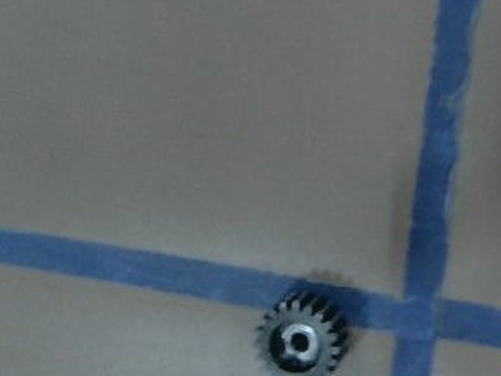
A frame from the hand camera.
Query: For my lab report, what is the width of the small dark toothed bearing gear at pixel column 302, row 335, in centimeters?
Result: roughly 2.1 cm
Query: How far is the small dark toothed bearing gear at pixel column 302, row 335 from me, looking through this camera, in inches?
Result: roughly 7.7 in
